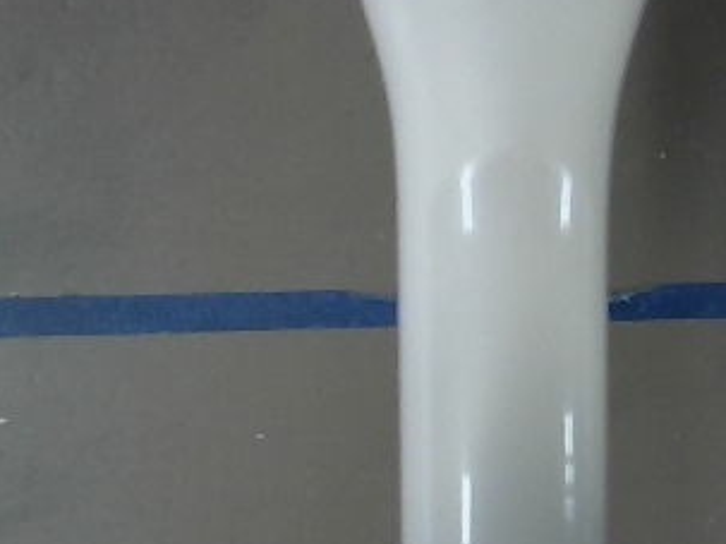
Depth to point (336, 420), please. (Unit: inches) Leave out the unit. 11.1
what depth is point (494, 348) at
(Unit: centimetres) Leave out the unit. 12.2
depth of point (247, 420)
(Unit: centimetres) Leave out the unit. 28.1
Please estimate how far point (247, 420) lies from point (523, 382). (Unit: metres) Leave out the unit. 0.168
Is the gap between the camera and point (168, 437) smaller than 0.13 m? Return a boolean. False
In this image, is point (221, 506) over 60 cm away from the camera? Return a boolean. False
